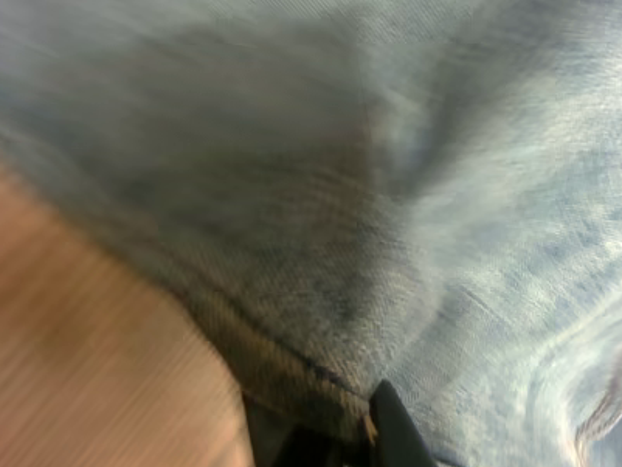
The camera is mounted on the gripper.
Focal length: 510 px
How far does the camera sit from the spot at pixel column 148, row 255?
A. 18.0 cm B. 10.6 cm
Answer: A
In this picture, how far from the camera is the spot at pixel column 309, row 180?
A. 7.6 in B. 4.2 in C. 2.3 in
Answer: A
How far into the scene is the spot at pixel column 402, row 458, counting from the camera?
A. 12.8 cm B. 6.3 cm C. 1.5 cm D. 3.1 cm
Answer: B
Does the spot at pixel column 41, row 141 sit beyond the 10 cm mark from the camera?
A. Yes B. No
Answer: A
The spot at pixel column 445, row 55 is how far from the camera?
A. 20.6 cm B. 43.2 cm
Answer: A
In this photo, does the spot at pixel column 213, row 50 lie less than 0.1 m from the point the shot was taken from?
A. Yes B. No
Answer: B
